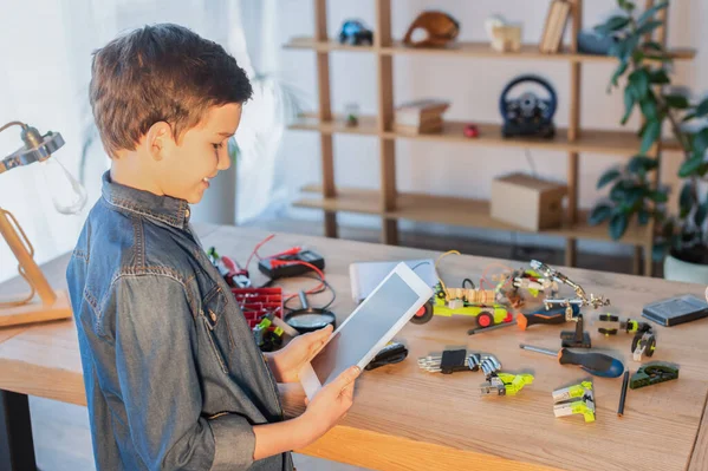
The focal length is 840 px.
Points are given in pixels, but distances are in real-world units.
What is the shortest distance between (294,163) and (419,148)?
0.79m

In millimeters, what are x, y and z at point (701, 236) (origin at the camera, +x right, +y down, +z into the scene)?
(1405, 5, 3405)

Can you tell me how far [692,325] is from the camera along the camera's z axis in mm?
1705

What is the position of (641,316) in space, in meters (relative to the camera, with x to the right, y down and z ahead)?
(0.59, 0.17, 1.74)

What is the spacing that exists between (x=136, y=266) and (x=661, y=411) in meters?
0.88

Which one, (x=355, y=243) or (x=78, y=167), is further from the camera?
(x=78, y=167)

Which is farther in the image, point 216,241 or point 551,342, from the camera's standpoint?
point 216,241

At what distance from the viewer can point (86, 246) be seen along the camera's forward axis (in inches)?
52.5

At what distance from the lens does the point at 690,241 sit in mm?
3468

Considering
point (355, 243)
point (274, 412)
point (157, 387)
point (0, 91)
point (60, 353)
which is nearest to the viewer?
point (157, 387)

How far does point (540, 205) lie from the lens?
3716 mm

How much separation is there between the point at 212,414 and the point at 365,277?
668 mm

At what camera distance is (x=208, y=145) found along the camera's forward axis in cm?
126

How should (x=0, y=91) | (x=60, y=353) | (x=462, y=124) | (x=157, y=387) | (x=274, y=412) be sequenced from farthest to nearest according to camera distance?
(x=462, y=124)
(x=0, y=91)
(x=60, y=353)
(x=274, y=412)
(x=157, y=387)

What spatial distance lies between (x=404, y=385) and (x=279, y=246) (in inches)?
30.0

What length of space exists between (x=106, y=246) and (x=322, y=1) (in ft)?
9.86

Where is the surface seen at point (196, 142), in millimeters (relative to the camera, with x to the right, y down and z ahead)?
(-232, -138, 1241)

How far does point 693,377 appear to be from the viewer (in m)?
1.50

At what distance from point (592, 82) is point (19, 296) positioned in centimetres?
298

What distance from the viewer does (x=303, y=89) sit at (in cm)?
472

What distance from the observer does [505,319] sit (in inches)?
68.5

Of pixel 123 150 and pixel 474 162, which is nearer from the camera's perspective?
pixel 123 150

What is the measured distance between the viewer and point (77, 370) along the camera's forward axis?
1.62 m
